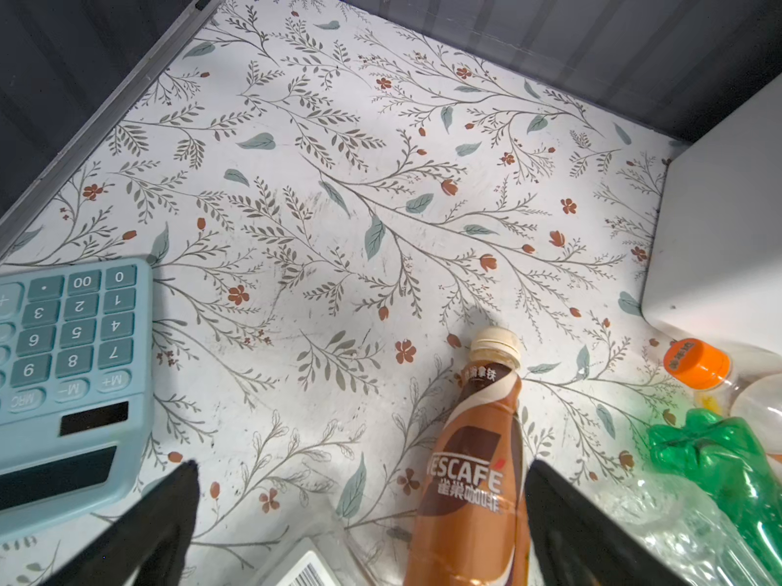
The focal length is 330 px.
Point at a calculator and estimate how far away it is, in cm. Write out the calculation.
Pixel: (19, 436)
Endpoints: (19, 274), (22, 534)
Span in the image = sqrt((22 - 19)**2 + (534 - 274)**2) = 260 px
Real span ~ 14.6 cm
Depth = focal length * real span / span in the image = 330 * 14.6 / 260 = 18.5 cm
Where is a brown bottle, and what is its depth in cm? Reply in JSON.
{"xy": [472, 532], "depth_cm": 16.2}
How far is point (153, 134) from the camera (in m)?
0.28
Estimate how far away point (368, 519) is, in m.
0.20
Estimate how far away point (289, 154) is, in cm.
28.8
